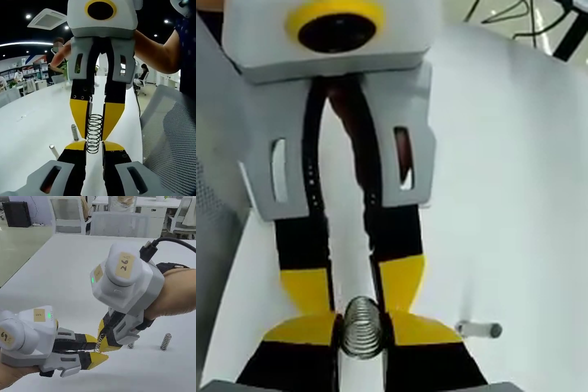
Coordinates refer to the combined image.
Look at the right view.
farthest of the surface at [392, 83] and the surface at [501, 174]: the surface at [501, 174]
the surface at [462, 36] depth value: 0.41 m
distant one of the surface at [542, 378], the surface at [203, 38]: the surface at [542, 378]
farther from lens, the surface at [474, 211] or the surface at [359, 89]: the surface at [474, 211]
